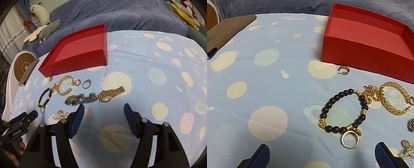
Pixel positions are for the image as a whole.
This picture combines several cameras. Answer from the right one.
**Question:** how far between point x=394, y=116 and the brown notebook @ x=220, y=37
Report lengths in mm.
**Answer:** 410 mm.

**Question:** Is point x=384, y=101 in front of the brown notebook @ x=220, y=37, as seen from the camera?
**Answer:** Yes.

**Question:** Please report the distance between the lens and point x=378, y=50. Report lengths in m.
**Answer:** 0.174 m.

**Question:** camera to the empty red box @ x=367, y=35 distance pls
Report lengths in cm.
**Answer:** 30.4 cm.

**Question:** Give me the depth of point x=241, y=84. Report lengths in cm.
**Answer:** 18.4 cm.

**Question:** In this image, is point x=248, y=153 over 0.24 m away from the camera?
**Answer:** No.

